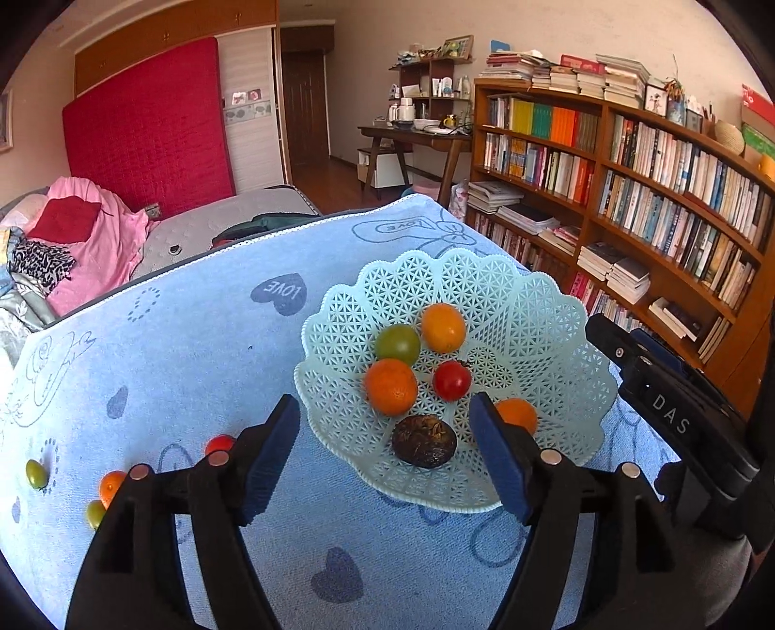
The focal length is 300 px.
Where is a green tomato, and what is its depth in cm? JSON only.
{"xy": [396, 342], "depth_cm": 21.7}
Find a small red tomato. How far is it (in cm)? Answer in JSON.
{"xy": [450, 377], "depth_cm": 20.0}
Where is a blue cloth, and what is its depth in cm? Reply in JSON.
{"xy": [165, 366], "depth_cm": 23.1}
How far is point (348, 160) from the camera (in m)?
4.045
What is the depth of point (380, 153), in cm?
243.5
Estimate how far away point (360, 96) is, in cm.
301.4
